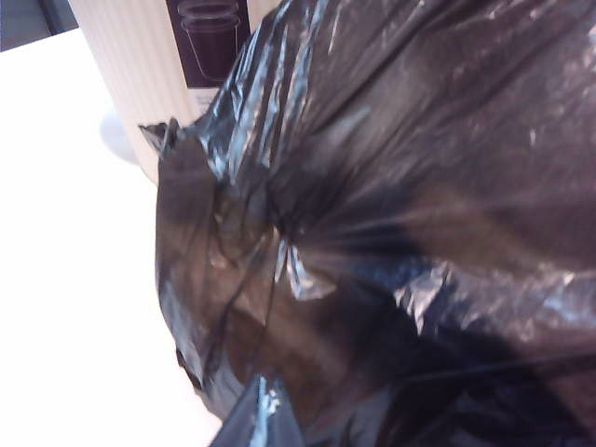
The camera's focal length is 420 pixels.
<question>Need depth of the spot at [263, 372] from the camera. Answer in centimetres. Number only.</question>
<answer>13.7</answer>
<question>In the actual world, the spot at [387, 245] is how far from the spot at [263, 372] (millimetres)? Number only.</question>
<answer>58</answer>
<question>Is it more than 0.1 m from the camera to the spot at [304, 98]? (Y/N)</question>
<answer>Y</answer>
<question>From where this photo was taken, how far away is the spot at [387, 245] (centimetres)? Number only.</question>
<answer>12.6</answer>
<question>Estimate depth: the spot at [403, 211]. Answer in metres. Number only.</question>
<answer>0.125</answer>
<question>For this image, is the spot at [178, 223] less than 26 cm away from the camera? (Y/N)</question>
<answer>Y</answer>
